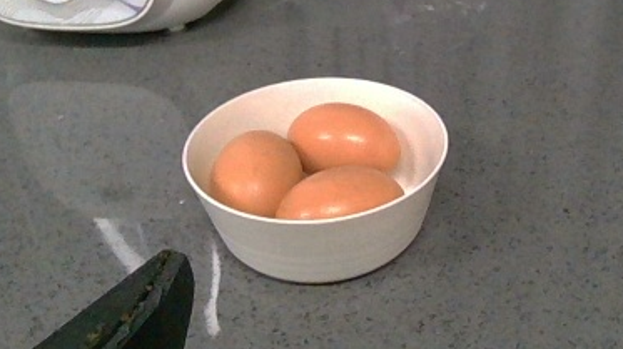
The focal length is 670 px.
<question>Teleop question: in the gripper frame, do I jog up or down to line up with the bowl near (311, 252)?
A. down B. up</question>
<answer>A</answer>
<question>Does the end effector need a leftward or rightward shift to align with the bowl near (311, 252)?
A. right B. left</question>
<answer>B</answer>
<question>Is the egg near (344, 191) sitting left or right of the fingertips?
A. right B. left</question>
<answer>B</answer>
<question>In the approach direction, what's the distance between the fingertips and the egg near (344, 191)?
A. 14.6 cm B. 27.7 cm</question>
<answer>A</answer>
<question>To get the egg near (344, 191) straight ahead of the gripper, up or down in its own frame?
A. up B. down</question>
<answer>B</answer>
